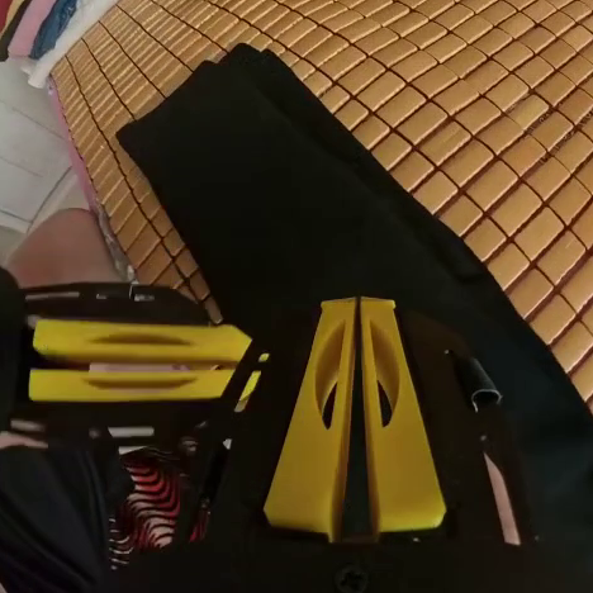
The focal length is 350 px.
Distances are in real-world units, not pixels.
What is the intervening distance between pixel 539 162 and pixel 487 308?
0.126 m

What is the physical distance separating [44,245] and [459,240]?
1.370 ft

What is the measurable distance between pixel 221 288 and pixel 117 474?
10.15 inches

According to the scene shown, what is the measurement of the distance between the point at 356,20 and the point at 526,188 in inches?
9.49

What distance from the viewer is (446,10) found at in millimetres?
262

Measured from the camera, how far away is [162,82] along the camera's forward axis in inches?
14.22

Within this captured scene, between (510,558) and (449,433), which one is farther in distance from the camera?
(449,433)

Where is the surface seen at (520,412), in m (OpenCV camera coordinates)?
(0.145, 0.078, 0.194)

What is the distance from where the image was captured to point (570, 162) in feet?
0.683

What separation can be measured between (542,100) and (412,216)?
0.532 ft

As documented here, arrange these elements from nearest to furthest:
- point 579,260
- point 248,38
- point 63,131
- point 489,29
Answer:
point 579,260, point 489,29, point 248,38, point 63,131

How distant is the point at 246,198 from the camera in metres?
0.279

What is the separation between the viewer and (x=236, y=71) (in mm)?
322

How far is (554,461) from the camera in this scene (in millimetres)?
182

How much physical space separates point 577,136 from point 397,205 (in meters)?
0.168

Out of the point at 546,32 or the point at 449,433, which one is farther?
the point at 546,32

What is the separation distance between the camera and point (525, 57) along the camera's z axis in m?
0.229

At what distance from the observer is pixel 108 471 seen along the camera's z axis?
1.119 ft

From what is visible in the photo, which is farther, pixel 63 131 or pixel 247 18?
pixel 63 131

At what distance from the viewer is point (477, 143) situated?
0.234 metres

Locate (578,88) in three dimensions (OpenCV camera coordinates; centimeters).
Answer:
(23.9, -18.7, 21.2)

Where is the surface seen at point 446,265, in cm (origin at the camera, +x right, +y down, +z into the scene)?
(10.0, -2.1, 22.3)

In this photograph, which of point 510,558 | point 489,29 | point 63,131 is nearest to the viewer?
point 510,558
